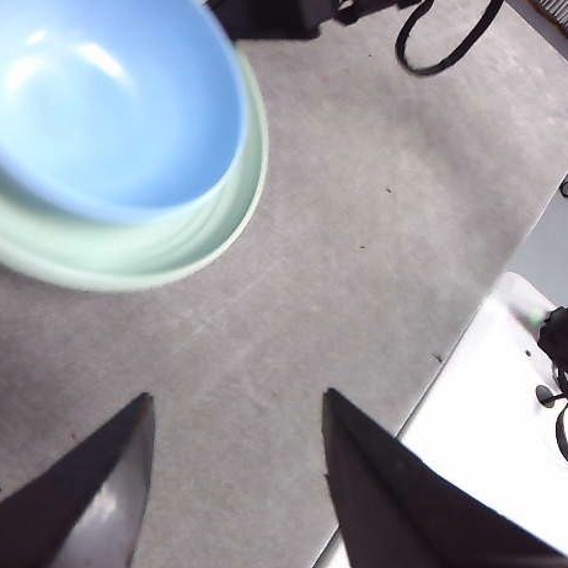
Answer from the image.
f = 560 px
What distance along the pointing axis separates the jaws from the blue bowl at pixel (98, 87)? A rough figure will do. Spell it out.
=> nine inches
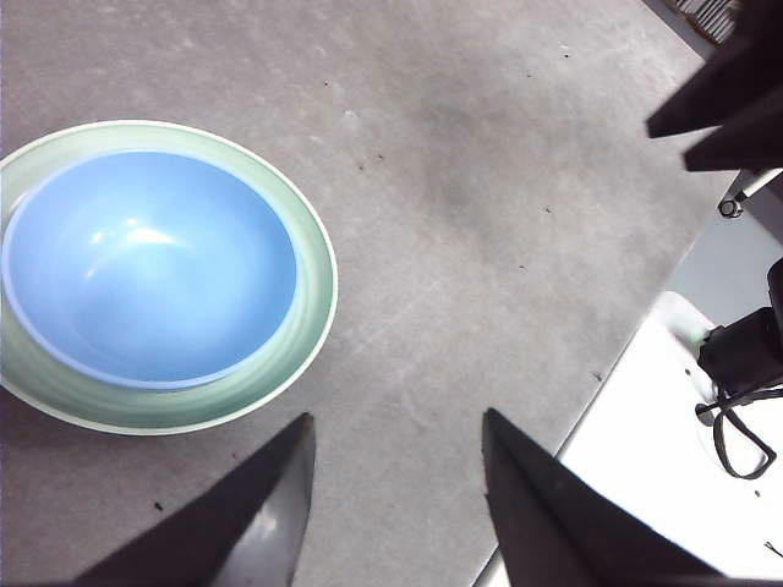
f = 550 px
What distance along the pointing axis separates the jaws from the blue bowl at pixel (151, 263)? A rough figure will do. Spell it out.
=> eight inches
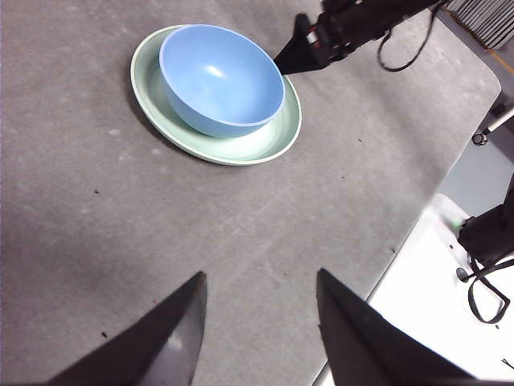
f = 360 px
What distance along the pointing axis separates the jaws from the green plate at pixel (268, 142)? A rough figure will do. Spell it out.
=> thirteen inches
